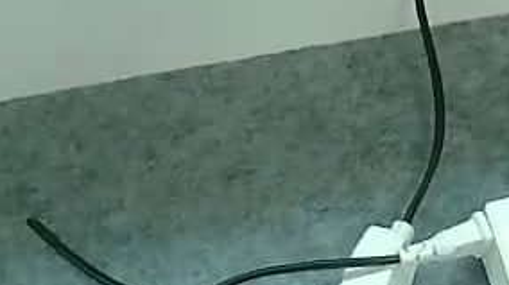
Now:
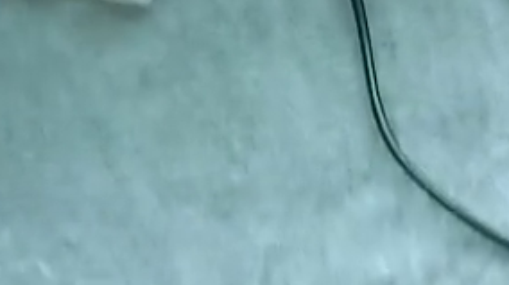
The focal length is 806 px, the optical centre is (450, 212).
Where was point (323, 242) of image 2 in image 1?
out of view
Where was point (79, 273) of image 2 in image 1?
out of view
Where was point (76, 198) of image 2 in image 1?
out of view
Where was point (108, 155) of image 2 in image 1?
out of view
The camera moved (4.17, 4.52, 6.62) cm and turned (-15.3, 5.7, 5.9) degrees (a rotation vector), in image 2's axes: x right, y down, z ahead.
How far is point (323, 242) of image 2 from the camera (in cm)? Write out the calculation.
Same point in image 1: out of view, so can't triangulate
Depth ≈ 25.9 cm
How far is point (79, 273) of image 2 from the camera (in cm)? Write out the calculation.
Same point in image 1: out of view, so can't triangulate
Depth ≈ 26.3 cm
